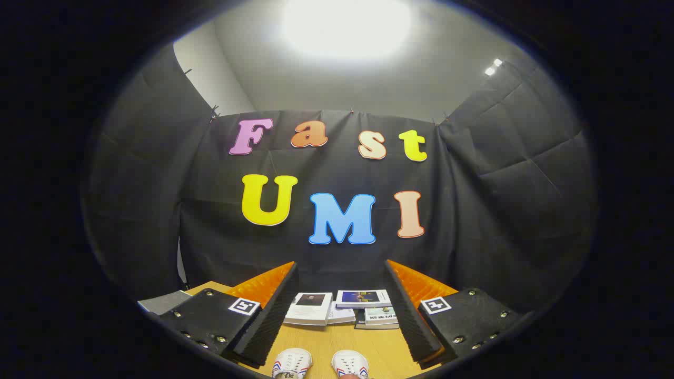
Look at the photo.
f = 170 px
Which is closer to where the photo was taken from, the point at (416, 175) or the point at (233, 202)?
point at (233, 202)
Which has the lower depth value, the point at (434, 131) or the point at (473, 240)?
point at (473, 240)
If I'm looking through this camera, how far away is the point at (245, 122) in cm? A rough figure will do. Number only.
101
how far the point at (416, 175) from the point at (473, 240)
Report lengths in cm. A rough figure will do. Number only.
57
Any idea how far the point at (245, 122) is from the point at (233, 202) in cm? A rough figure will do. Number only.
68
Please tell me the depth of the point at (216, 173) as seen from the camera. Report lengths in cm. A rough figure will do. Number only.
88
Taking depth into account, what's the distance between the point at (266, 153) and the point at (216, 173) in cm? A rough figure will do. Number only.
37
